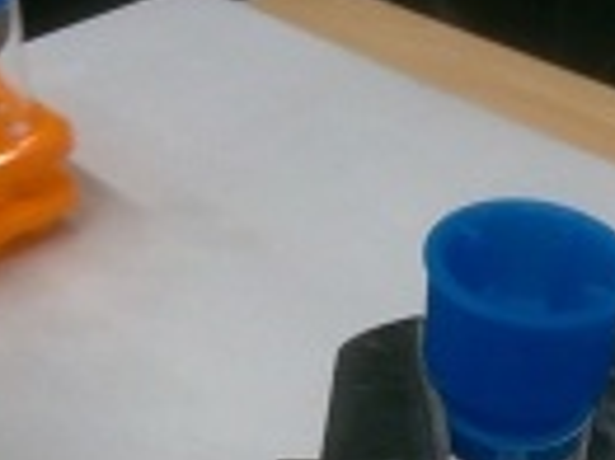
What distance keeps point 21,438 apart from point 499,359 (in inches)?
11.89

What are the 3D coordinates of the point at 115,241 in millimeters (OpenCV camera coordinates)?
(-79, 6, 437)

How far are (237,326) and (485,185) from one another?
0.14 m

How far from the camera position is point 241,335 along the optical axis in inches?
14.98

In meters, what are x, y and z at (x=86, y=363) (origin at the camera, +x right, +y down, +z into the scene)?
(-0.079, 0.049, 0.373)

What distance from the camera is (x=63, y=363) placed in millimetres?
374

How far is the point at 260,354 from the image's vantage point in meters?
0.37

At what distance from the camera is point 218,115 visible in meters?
0.53

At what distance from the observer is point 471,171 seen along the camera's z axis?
18.41 inches

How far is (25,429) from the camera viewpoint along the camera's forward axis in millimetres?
346

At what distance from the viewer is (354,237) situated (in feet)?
1.41

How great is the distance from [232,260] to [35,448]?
11.8 cm

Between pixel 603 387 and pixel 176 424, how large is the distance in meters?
0.28

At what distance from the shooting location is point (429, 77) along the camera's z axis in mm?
590

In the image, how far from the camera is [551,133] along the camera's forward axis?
528 millimetres

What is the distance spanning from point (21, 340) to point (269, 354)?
94 millimetres

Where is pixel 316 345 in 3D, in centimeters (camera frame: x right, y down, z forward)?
(0.4, 4.3, 37.3)
